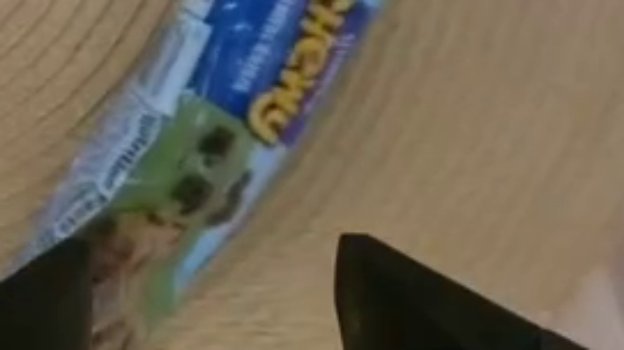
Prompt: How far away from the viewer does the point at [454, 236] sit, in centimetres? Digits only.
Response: 17.1

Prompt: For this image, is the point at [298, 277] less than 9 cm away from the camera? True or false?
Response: false

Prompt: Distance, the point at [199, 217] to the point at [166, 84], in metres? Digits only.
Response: 0.026

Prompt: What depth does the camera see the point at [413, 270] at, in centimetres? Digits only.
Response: 9.6

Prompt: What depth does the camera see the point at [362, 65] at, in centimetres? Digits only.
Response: 16.1

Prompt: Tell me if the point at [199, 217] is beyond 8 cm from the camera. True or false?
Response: true

